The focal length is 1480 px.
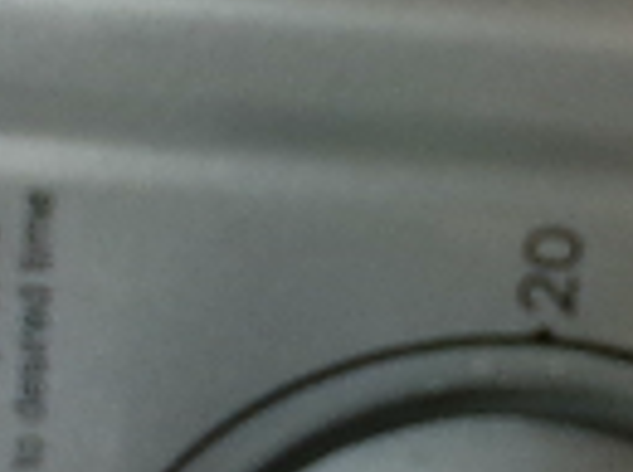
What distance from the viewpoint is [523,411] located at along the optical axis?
71 mm

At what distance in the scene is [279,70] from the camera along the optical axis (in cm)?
6.6

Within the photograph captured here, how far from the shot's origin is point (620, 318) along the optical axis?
69 millimetres

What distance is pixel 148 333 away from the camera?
0.226 feet

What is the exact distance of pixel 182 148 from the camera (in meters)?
0.066

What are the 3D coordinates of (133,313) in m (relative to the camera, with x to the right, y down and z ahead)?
(-0.008, 0.004, 0.068)

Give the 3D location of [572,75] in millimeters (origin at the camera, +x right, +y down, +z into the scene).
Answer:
(11, -7, 66)

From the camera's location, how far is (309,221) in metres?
0.067

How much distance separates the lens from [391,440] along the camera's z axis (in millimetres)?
71

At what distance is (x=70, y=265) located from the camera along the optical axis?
6.8 centimetres

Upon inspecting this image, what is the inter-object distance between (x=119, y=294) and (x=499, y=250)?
1.7 cm

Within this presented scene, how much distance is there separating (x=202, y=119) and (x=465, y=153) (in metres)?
0.012

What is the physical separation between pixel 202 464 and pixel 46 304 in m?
0.011

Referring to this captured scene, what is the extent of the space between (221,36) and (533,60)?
0.55 inches

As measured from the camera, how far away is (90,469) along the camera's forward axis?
71 millimetres

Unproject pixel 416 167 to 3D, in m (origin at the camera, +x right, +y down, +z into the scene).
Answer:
(0.004, -0.003, 0.067)
